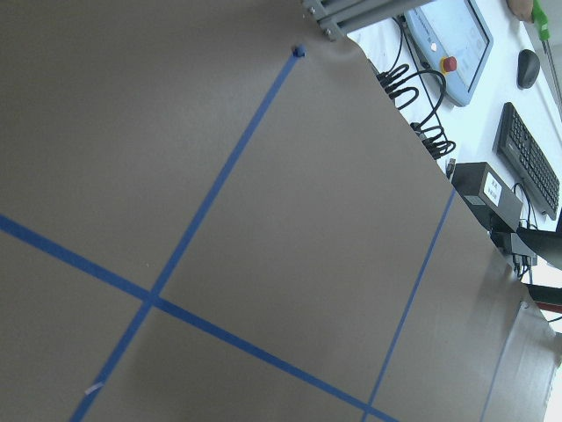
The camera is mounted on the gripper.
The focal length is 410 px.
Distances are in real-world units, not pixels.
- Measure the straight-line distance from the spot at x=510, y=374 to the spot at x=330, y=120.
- 79.3 centimeters
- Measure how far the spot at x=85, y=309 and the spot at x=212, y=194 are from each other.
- 15.6 centimeters
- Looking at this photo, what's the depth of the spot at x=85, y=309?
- 34.7 centimeters
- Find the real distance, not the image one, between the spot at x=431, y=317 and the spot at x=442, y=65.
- 49.1 centimeters
